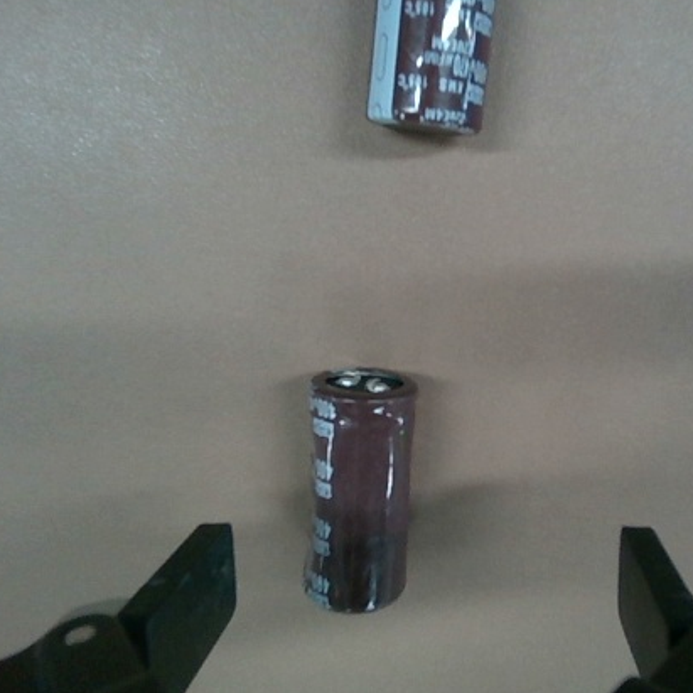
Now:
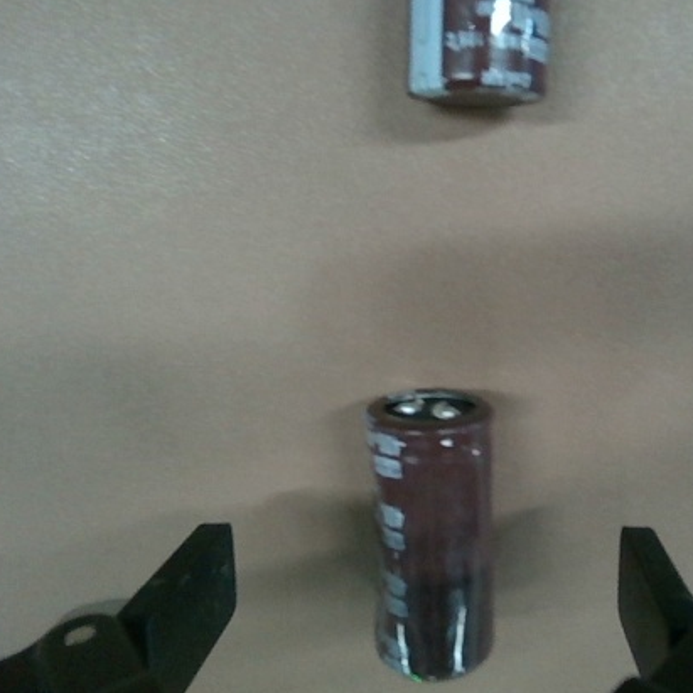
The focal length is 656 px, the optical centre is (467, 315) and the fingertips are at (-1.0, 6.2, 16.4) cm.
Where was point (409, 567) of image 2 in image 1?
[334, 513]
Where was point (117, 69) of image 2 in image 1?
[122, 73]
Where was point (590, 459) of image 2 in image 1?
[503, 442]
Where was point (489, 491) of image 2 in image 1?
[410, 458]
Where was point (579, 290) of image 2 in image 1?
[503, 295]
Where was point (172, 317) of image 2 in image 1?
[151, 288]
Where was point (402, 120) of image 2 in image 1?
[362, 138]
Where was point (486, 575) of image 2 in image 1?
[401, 528]
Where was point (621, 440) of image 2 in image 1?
[531, 429]
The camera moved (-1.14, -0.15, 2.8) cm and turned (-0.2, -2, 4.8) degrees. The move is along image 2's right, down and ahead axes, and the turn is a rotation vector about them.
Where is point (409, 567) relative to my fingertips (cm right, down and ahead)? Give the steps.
Same point in image 1: (334, 513)
Lens distortion: small
With the camera's turn undone = (334, 513) rotated by (0.2, 2, -4.8) degrees = (375, 519)
Disparity in y = 519 - 567 = -48 px
Pixels from centre = 519 - 315 = 204 px
Depth = (focal length × move down - pixels from centre × move ahead) / disparity = (656 × (-0.15) - 204 × 2.8) / (-48) = (-98.4 - 571.2) / (-48) = -669.6 / (-48) = 14.0 cm
Right of the camera = (x - centre x) × depth / focal length = (409 - 467) × 14.0 / 656 = -1.2 cm
Down from the camera = (y - centre y) × depth / focal length = (567 - 315) × 14.0 / 656 = 5.4 cm
Offset = (right, down, depth) - fingertips = (-1.2, 5.4, 14.0) - (-1.0, 6.2, 16.4) = (-0.2, -0.8, -2.4) cm
Between the fingers? maybe
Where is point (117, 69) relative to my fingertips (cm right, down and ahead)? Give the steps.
Same point in image 1: (122, 73)
Lens distortion: small
With the camera's turn undone = (122, 73) rotated by (0.2, 2, -4.8) degrees = (132, 103)
Disparity in y = 103 - 69 = 34 px
Pixels from centre = 103 - 315 = -212 px
Depth = (focal length × move down - pixels from centre × move ahead) / disparity = (656 × (-0.15) - (-212) × 2.8) / 34 = (-98.4 - (-593.6)) / 34 = 495.2 / 34 = 14.6 cm
Right of the camera = (x - centre x) × depth / focal length = (117 - 467) × 14.6 / 656 = -7.8 cm
Down from the camera = (y - centre y) × depth / focal length = (69 - 315) × 14.6 / 656 = -5.5 cm
Offset = (right, down, depth) - fingertips = (-7.8, -5.5, 14.6) - (-1.0, 6.2, 16.4) = (-6.8, -11.7, -1.8) cm
Between the fingers? no
